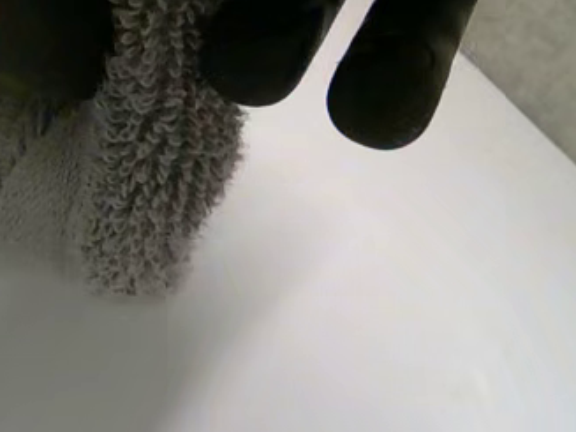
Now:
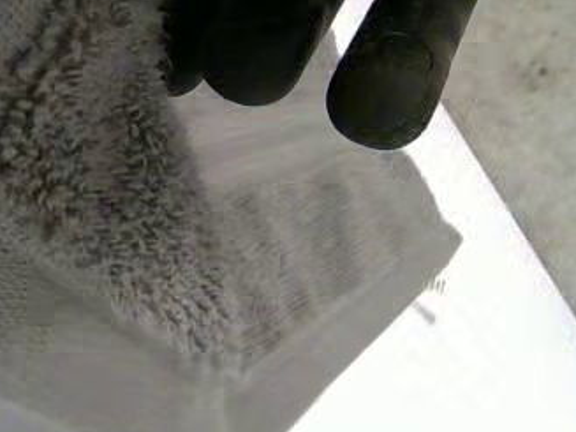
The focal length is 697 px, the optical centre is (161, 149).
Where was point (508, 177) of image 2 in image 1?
[503, 70]
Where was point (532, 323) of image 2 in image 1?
[553, 200]
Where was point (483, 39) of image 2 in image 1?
out of view
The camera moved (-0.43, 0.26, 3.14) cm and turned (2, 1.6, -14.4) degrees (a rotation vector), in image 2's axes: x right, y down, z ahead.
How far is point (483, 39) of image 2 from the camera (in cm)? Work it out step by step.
In image 1: out of view, so can't triangulate
Estimated depth ~ 56.6 cm
